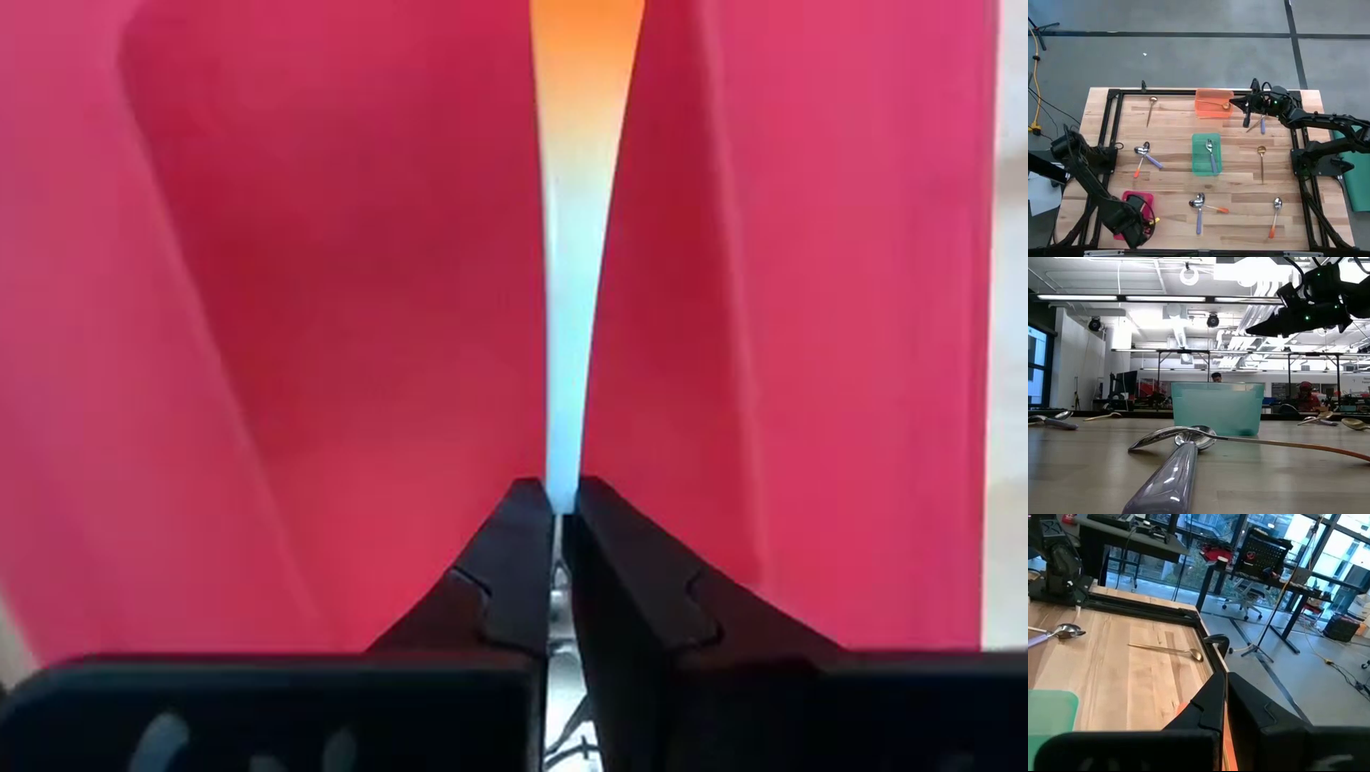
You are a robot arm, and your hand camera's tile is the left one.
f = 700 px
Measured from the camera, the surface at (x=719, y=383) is 14.7 cm away.
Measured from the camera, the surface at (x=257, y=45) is 12.5 cm away.
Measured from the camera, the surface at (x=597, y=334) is 14.4 cm away.
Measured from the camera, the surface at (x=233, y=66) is 12.6 cm away.
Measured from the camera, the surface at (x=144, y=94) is 12.8 cm away.
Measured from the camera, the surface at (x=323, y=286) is 14.0 cm away.
